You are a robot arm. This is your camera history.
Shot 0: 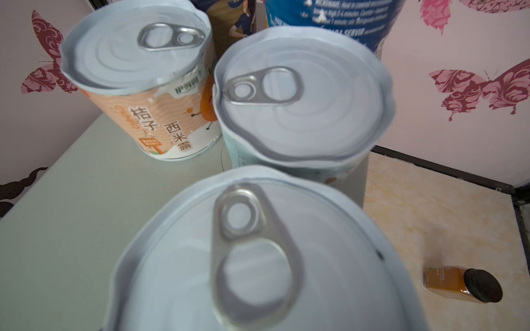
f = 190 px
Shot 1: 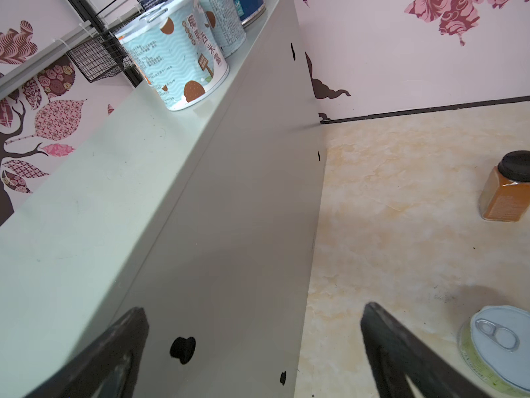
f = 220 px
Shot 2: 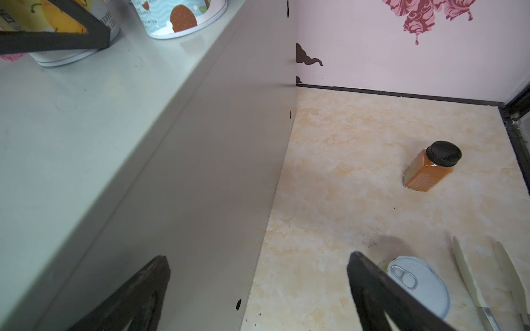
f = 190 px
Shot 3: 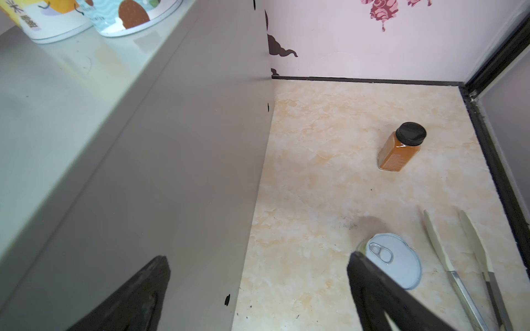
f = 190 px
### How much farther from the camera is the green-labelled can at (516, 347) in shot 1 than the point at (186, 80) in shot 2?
14.3 cm

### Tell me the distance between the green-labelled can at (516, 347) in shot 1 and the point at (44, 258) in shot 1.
43.6 cm

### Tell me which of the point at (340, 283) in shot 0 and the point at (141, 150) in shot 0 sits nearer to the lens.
The point at (340, 283) in shot 0

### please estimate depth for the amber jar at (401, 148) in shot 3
34.5 cm

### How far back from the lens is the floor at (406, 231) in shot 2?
35.2 cm

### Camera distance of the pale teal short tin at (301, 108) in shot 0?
7.4 cm

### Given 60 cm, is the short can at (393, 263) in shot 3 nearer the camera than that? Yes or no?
Yes

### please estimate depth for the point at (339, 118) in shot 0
7.1 cm

